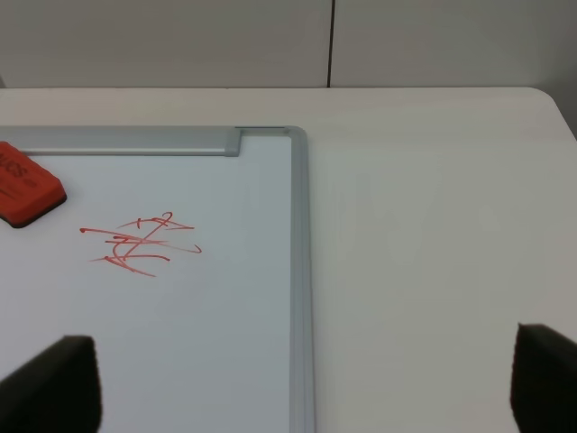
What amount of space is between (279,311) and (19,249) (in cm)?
22.0

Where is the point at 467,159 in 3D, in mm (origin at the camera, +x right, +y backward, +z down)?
(171, -534, -56)

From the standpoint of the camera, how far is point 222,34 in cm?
57.1

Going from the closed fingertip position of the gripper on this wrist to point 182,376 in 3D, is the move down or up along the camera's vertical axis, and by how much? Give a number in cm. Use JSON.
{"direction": "down", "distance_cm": 7.6}

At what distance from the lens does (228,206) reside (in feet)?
1.588

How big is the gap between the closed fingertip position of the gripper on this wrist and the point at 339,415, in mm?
253

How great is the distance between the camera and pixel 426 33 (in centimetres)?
57.4

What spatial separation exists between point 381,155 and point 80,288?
29.8cm

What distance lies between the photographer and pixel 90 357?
0.116 m

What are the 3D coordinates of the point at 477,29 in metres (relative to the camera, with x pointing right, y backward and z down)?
(0.192, -0.571, -0.194)

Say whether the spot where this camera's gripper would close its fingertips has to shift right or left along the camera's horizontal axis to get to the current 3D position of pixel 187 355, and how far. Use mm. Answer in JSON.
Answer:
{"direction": "left", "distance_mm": 73}

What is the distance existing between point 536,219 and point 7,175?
45.8 cm

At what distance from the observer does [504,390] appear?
0.362 m

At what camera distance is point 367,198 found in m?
0.496

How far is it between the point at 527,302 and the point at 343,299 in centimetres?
13.6

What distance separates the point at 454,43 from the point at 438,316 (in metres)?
0.317

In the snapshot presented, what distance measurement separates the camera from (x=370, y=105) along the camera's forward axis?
0.594 meters

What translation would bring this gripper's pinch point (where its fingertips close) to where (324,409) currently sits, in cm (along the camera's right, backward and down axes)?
(1.9, -23.4, 9.3)

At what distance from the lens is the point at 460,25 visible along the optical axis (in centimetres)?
56.7

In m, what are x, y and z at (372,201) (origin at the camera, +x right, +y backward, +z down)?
(0.074, -0.493, -0.014)

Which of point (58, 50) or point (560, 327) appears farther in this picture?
point (58, 50)

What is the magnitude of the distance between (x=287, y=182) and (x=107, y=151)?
0.580ft

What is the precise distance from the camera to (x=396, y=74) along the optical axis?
0.610m
